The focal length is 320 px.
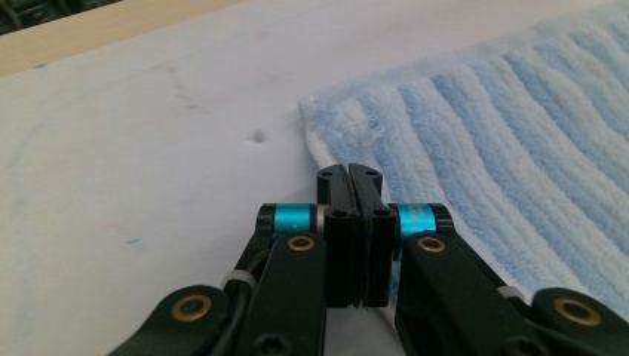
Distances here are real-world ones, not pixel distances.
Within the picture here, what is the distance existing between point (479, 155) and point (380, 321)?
0.254 ft

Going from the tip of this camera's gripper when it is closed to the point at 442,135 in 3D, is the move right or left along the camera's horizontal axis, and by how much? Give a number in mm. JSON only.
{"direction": "right", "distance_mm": 43}

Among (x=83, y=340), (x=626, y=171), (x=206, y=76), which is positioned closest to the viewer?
(x=83, y=340)

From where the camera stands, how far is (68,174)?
12.7 cm

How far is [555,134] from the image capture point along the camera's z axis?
0.424 ft

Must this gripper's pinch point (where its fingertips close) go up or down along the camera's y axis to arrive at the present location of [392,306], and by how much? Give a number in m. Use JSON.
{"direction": "down", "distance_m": 0.026}

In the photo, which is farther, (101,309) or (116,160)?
(116,160)

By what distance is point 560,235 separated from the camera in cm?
10.9

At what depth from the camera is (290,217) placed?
0.263ft

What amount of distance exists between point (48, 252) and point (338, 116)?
11.6 cm

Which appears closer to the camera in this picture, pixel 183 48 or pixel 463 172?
pixel 463 172

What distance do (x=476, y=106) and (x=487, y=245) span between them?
0.063 m

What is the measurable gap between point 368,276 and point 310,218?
0.020 m

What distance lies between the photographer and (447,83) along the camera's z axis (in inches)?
5.69

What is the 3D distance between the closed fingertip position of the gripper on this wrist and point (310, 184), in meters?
0.015

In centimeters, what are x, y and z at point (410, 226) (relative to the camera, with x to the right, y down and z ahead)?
(2.3, 1.2, 7.8)

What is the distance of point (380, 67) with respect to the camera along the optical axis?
151mm

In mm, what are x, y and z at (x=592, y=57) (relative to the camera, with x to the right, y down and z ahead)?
(130, -57, 150)

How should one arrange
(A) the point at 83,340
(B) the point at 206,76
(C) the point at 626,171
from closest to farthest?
(A) the point at 83,340 → (C) the point at 626,171 → (B) the point at 206,76

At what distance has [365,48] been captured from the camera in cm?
15.8

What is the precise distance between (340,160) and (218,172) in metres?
0.049

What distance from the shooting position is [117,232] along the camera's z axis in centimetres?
11.4

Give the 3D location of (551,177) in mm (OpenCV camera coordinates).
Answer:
(89, 0, 120)

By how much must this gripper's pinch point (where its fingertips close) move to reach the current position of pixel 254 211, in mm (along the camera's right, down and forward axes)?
(-31, 5, 3)

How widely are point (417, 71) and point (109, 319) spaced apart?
154 mm

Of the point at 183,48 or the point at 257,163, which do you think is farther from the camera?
the point at 183,48

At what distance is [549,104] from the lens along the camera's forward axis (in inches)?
5.39
